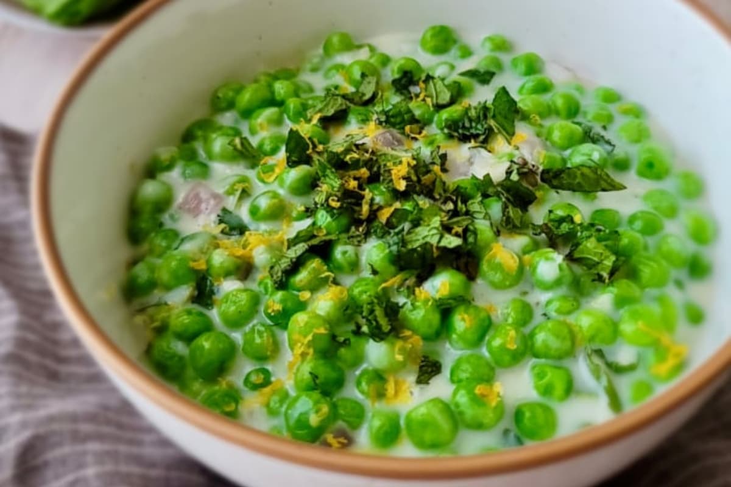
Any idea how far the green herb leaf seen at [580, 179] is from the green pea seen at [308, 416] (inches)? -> About 2.8 inches, straight-line.
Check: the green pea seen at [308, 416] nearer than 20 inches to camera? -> Yes
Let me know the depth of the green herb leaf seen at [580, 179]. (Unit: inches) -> Its depth is about 10.2 inches.
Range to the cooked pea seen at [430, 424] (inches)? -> Estimated at 8.9 inches.
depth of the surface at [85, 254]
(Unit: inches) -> Its depth is about 9.8 inches.
